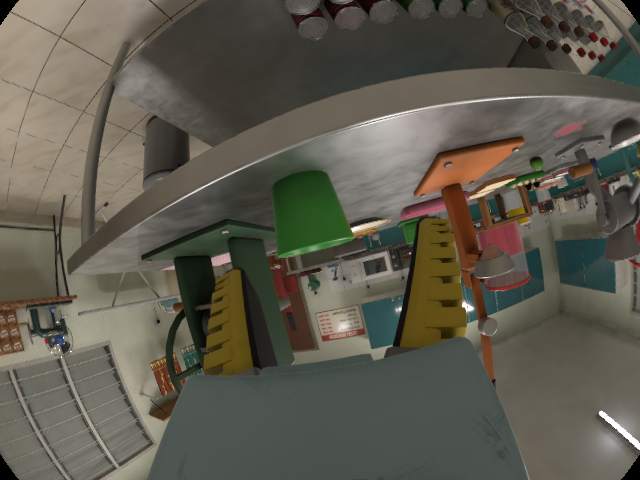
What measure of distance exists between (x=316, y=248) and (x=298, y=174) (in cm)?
9.5

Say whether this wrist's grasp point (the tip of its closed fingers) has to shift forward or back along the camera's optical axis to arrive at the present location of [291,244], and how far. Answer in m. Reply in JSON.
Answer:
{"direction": "forward", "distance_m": 0.061}

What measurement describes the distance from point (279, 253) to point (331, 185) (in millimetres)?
83

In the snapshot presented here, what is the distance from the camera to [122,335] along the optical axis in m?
1.52

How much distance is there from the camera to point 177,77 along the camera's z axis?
48.2 centimetres

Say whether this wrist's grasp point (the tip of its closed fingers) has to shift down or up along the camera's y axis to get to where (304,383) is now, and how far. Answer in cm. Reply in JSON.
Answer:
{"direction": "down", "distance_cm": 1.8}

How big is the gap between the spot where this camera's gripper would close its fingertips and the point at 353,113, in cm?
10.7

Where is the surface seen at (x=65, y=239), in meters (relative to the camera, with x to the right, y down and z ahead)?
(-2.232, -0.004, 1.147)

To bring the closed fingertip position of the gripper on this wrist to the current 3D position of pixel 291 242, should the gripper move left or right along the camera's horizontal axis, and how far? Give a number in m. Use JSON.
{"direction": "left", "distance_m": 0.032}

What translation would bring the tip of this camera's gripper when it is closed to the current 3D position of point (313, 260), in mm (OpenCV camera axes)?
(-95, 265, 3012)

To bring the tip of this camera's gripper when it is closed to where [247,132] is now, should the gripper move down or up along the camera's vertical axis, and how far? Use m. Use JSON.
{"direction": "up", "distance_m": 0.102}

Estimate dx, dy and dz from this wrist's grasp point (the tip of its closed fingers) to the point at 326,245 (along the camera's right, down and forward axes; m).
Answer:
(0.001, -0.008, 0.130)

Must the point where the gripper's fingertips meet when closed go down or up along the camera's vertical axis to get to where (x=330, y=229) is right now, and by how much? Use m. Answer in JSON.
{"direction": "up", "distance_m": 0.023}

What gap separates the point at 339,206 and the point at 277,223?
0.200 feet

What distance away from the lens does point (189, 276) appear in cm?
39.3

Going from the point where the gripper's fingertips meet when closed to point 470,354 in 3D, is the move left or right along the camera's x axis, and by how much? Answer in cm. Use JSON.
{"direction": "right", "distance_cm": 2.5}

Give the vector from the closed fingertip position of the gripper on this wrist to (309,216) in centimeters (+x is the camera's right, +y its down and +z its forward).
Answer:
(-1.6, -3.4, 6.0)

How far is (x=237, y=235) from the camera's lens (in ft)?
1.18

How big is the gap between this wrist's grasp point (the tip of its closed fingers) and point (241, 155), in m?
0.11

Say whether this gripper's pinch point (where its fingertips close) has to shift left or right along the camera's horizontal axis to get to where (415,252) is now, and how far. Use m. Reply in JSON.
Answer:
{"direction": "right", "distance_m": 0.036}
